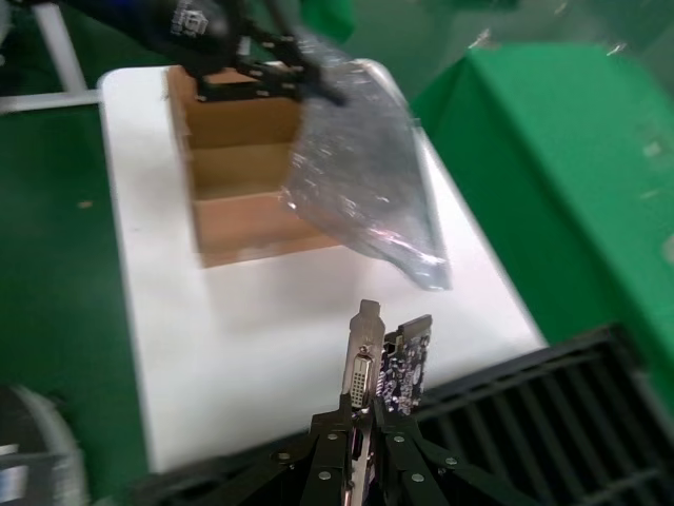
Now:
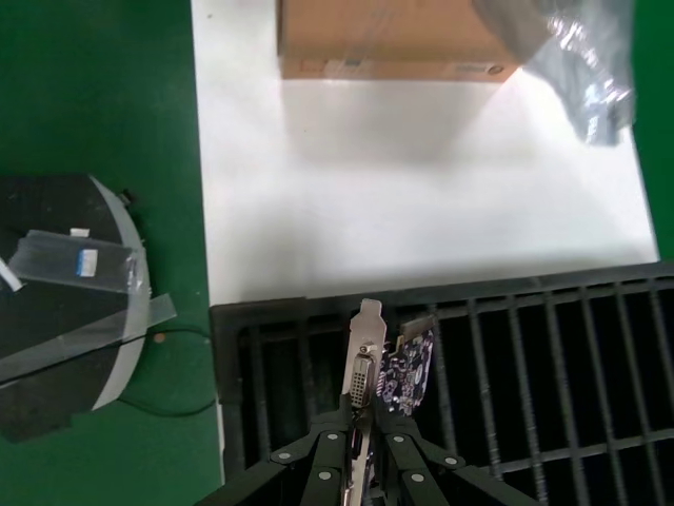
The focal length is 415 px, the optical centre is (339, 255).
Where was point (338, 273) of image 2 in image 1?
[278, 428]
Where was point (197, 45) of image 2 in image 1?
[128, 253]
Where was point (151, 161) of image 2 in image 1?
[82, 355]
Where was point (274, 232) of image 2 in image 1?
[213, 402]
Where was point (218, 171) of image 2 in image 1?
[155, 356]
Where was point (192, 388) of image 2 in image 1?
out of view
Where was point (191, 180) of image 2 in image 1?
[126, 367]
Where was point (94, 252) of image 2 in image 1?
[22, 469]
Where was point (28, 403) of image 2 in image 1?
out of view
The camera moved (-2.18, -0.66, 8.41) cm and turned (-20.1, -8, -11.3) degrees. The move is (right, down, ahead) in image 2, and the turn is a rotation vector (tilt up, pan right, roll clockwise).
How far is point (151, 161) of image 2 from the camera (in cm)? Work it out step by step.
Match in image 1: (82, 355)
Lens distortion: small
Without the rotation = (82, 355) rotated by (20.1, 8, 11.3) degrees = (157, 163)
Parallax in x = 157 - 151 = 6 px, too small to triangulate
Depth ≈ 118.3 cm
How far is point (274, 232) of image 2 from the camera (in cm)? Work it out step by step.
Match in image 1: (213, 402)
Lens distortion: small
Without the rotation = (213, 402) rotated by (20.1, 8, 11.3) degrees = (268, 230)
Parallax in x = 268 - 274 = -6 px, too small to triangulate
Depth ≈ 47.9 cm
